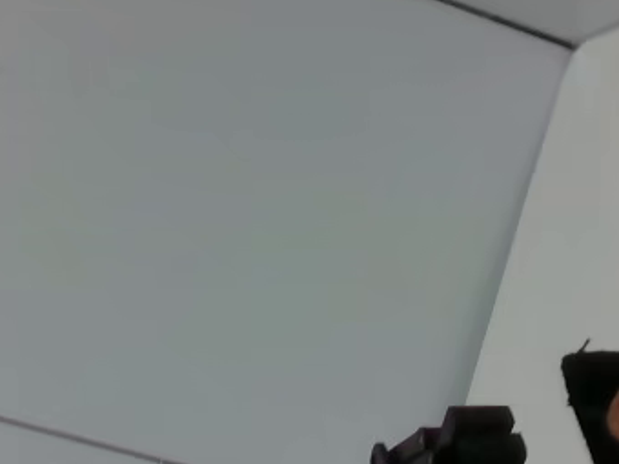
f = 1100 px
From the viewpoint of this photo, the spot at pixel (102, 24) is 81.0 centimeters away.
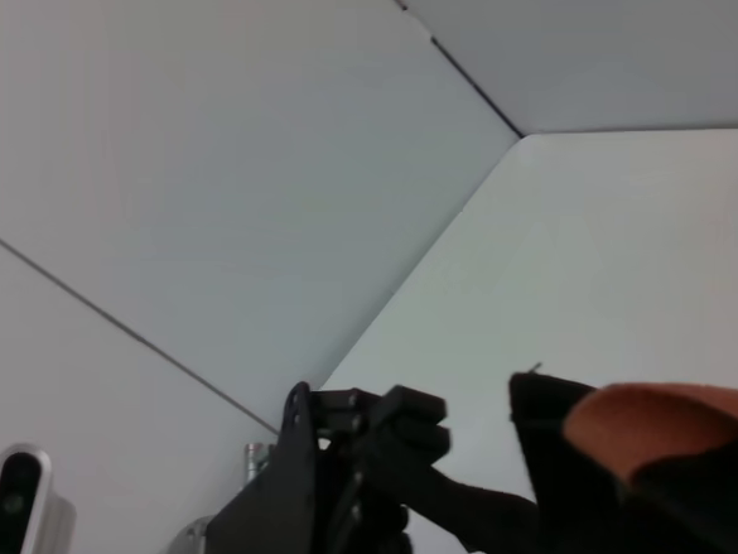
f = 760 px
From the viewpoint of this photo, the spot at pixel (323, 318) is 78.2 centimeters away.
